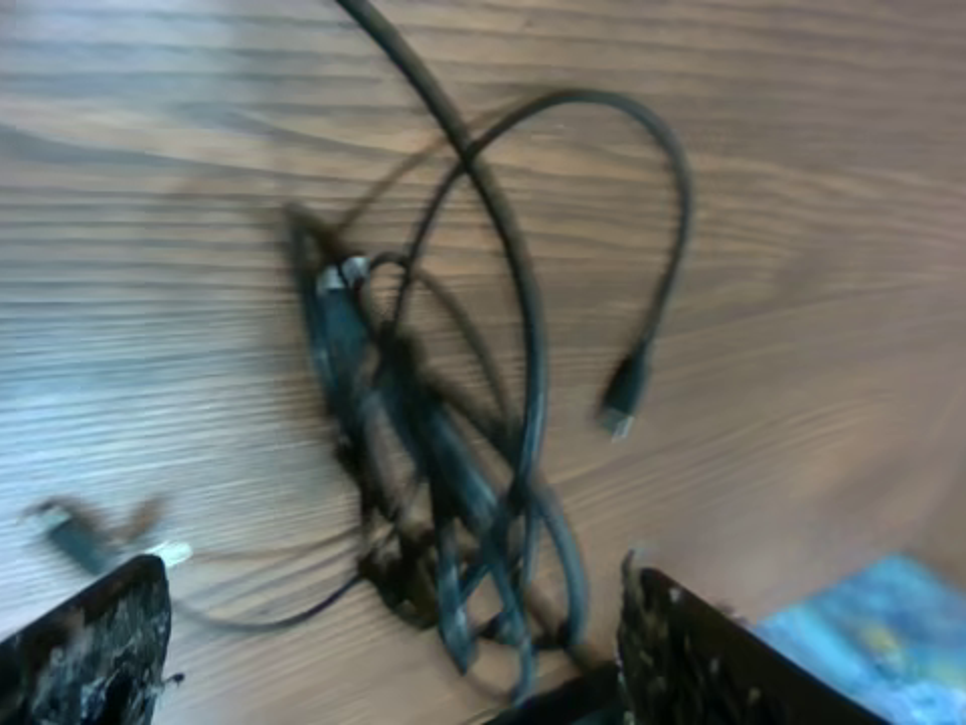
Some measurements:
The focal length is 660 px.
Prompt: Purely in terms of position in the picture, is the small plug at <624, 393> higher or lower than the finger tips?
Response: higher

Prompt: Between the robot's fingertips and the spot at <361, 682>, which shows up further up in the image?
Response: the robot's fingertips

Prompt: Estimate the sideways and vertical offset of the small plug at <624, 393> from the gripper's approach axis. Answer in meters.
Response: right 0.113 m; down 0.088 m

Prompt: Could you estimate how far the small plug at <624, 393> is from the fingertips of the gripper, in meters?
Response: 0.264 m

